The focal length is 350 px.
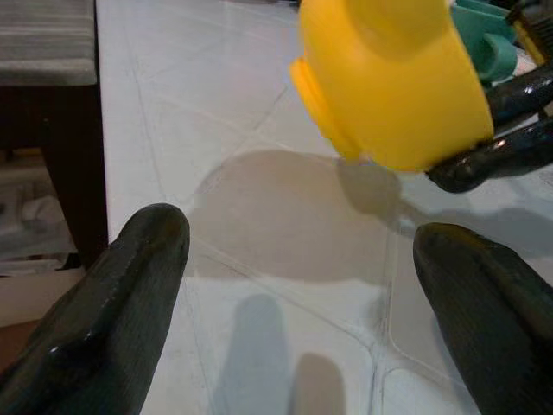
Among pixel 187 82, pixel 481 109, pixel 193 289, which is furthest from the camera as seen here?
pixel 187 82

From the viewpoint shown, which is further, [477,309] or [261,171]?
[261,171]

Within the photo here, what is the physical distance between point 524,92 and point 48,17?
17.61 inches

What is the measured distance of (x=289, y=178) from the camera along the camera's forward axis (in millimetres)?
216

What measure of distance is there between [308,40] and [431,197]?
0.454 ft

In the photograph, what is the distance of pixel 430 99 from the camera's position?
0.118 metres

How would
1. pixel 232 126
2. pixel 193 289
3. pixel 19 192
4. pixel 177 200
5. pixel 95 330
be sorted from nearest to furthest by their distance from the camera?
1. pixel 95 330
2. pixel 193 289
3. pixel 177 200
4. pixel 232 126
5. pixel 19 192

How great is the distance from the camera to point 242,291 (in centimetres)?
15.0

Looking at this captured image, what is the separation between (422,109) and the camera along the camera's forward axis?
0.397 feet

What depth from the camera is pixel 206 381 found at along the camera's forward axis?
4.70 inches

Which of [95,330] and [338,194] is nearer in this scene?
[95,330]

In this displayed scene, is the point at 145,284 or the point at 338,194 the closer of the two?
the point at 145,284

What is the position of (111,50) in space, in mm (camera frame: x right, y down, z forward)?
(-160, -145, 331)

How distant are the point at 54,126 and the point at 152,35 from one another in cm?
14.1

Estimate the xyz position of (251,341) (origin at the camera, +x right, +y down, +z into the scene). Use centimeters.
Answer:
(-1.1, 5.2, 13.3)

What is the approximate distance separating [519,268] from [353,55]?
0.083 m

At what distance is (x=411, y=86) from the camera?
11.7cm

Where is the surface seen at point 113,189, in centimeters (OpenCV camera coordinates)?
(-9.0, -0.8, 18.8)

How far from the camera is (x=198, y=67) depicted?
1.077 ft

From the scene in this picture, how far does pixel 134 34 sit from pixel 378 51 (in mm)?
345

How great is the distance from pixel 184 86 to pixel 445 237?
26.1 cm

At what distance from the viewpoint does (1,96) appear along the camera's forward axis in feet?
0.970

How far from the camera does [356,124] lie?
0.137 metres
